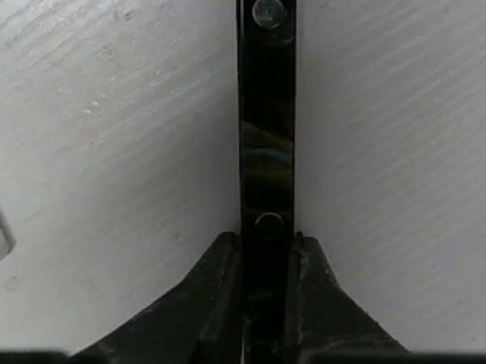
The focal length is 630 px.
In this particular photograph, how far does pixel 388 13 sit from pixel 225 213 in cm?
5.8

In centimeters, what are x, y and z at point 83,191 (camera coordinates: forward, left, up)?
(14.5, 3.6, -0.2)

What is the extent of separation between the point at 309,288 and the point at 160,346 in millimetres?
32

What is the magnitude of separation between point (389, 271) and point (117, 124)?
75 mm

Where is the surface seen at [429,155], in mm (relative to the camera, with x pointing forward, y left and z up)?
(144, -44, 6)

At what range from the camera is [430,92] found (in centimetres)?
13.9

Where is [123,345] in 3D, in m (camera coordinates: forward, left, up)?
(0.083, 0.015, -0.021)

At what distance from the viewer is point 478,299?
0.521 feet

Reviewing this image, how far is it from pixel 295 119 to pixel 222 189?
1.02 inches

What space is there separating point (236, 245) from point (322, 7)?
0.054 metres

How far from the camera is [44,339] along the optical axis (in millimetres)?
159

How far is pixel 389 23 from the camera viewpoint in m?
0.133

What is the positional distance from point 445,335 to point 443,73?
2.78 inches

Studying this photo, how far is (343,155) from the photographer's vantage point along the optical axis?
144 mm

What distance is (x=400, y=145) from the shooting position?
143 mm

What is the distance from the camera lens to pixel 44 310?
15.6 cm

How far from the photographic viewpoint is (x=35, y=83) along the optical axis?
13.6cm

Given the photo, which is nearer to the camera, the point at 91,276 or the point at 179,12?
the point at 179,12

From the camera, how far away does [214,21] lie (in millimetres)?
132
